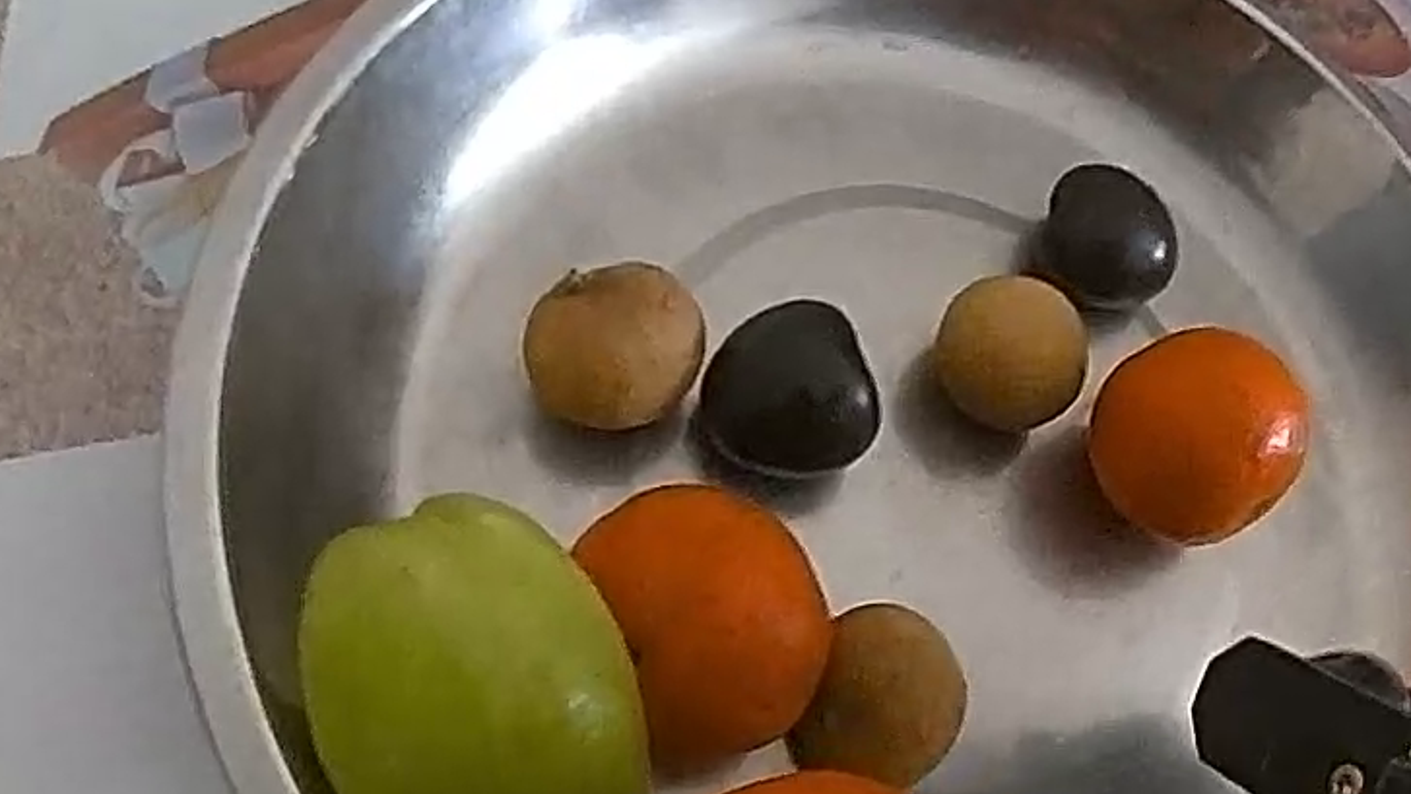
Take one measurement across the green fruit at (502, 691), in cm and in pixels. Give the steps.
Actual span ≈ 3.7 cm
Edge pixels: (328, 783), (619, 631)
Apparent span = sqrt((619 - 328)^2 + (783 - 631)^2) = 328 px
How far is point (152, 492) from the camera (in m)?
0.164
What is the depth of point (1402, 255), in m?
0.210
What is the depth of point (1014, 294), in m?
0.185
